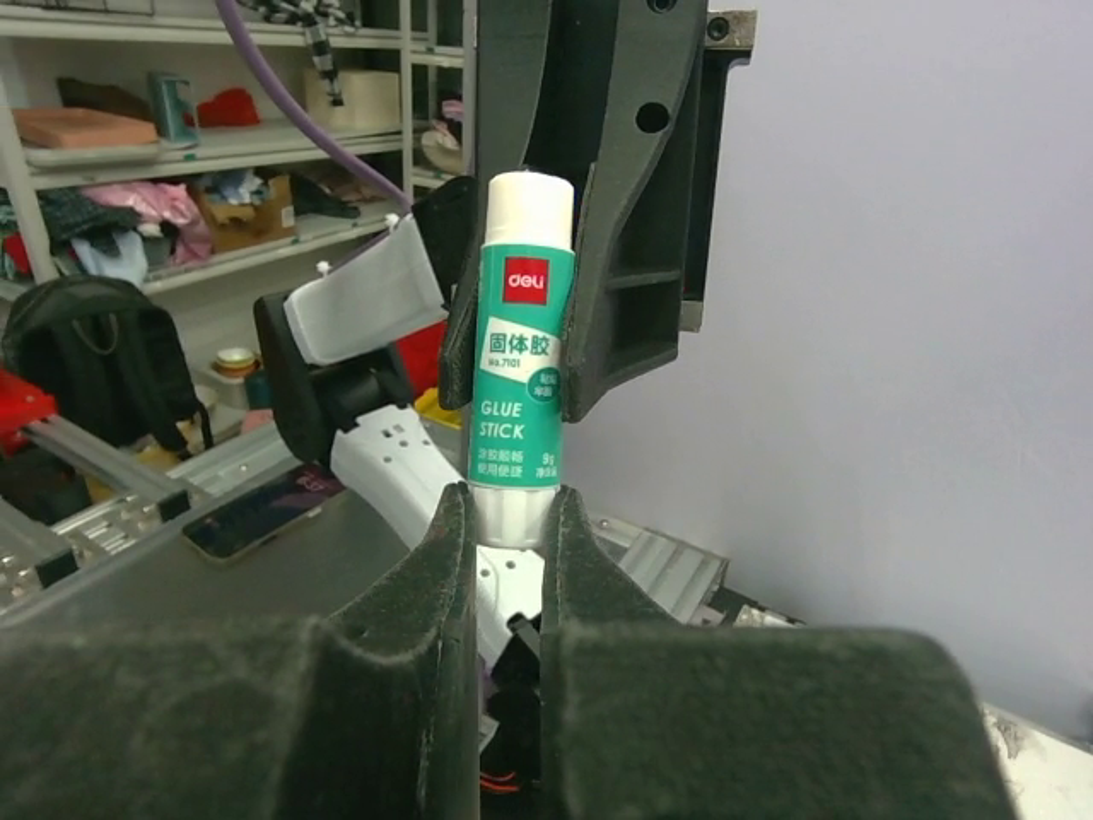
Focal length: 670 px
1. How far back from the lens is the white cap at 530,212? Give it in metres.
0.129 m.
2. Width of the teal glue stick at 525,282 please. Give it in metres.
0.016 m.
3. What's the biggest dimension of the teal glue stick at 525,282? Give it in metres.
0.073 m.
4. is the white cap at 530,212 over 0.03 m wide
No.
